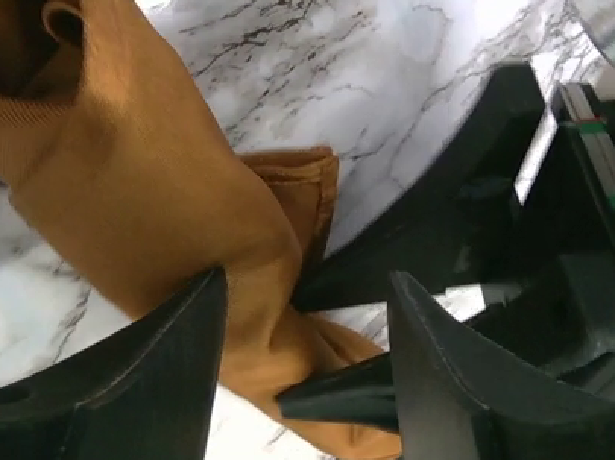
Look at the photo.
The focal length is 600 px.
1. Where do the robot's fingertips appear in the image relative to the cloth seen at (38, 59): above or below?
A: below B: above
A
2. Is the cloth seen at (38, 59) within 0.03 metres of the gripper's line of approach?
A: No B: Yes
A
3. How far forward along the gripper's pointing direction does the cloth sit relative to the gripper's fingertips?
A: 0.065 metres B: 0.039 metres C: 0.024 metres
C
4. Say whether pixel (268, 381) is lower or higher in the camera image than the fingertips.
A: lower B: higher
A
